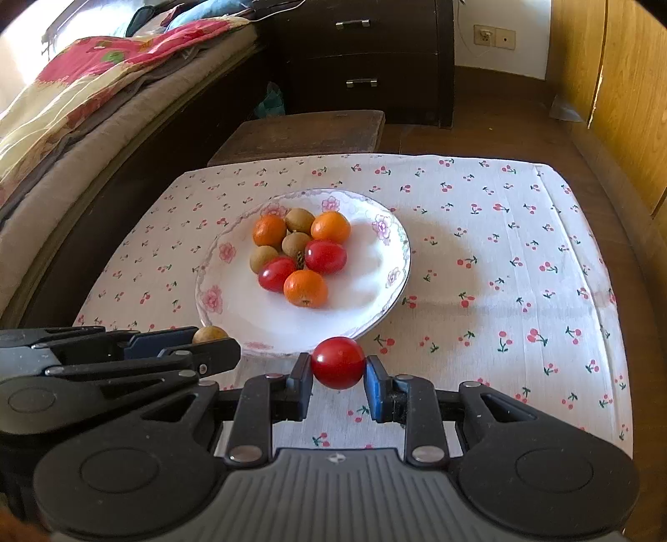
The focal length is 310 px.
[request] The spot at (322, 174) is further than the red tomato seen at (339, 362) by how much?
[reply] 9.4 inches
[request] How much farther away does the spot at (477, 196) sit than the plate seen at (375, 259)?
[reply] 1.6 inches
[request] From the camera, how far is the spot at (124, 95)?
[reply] 14.4 inches
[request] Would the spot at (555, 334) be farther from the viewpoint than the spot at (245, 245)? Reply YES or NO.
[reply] NO
